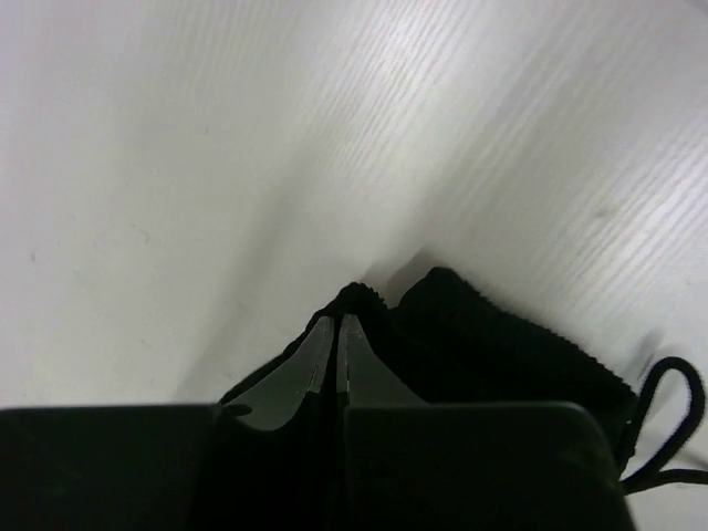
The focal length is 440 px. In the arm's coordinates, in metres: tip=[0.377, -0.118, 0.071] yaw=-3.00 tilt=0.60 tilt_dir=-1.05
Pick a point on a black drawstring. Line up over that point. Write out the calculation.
Black drawstring: at (649, 476)
Going straight down, the gripper lands at: (370, 280)
Gap right in the picture ≈ 0.120 m
Gap up in the picture ≈ -0.075 m
Picture right, in the arm's axes = (cos(yaw), sin(yaw)) = (cos(-3.00), sin(-3.00)) = (-0.990, -0.141)
Picture up, in the arm's axes = (-sin(yaw), cos(yaw)) = (0.141, -0.990)
Move = gap right × picture right + gap up × picture up = 0.120 × (-0.990, -0.141) + (-0.075) × (0.141, -0.990) = (-0.129, 0.057) m
Target = tip + move = (0.377, -0.118) + (-0.129, 0.057) = (0.248, -0.061) m
Length of the move = √((-0.129)² + 0.057²) = 0.141 m
Lined up before moving (within 0.02 m)? 0.141 ≥ 0.02, so no
